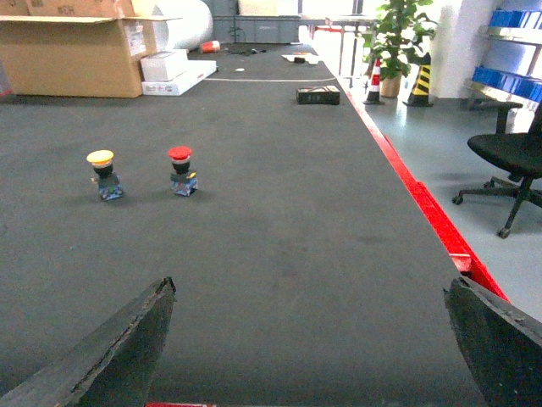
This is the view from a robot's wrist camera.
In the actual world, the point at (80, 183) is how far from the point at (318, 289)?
50.1 cm.
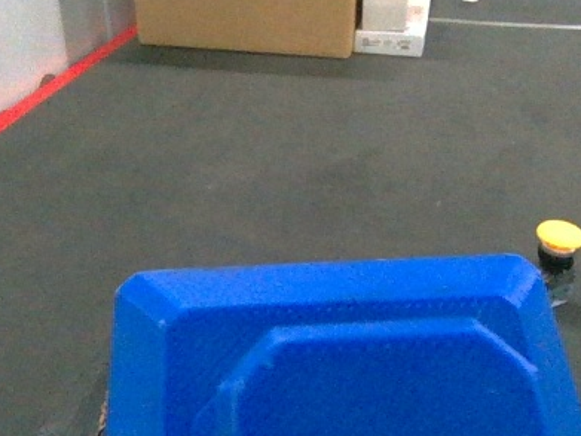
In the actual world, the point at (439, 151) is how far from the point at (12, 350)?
61.4 cm.
